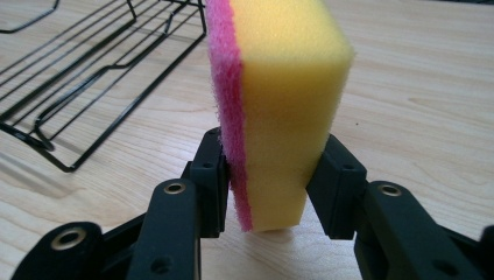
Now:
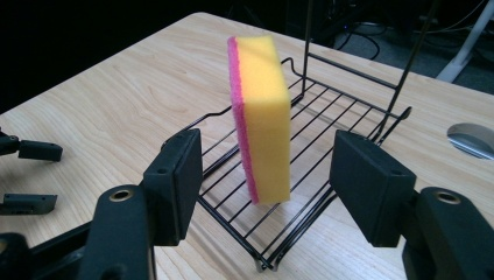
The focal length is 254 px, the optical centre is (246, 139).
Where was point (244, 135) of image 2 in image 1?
moved
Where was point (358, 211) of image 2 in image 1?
on the gripper
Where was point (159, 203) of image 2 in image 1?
on the gripper
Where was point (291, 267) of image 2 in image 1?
[106, 160]
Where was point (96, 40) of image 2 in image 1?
out of view
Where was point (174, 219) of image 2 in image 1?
on the gripper
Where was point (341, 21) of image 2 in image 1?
out of view
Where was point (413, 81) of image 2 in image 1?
out of view
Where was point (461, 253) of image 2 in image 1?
on the gripper
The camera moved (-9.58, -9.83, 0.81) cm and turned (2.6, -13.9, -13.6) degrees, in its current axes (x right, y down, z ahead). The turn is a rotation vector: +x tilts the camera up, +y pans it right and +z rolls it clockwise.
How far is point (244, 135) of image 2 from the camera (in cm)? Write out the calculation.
Same point in image 1: it moved, so can't triangulate
Estimated depth ≈ 14.0 cm
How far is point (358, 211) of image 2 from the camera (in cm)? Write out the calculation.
Same point in image 1: it moves with the camera, so can't triangulate
Estimated depth ≈ 8.3 cm
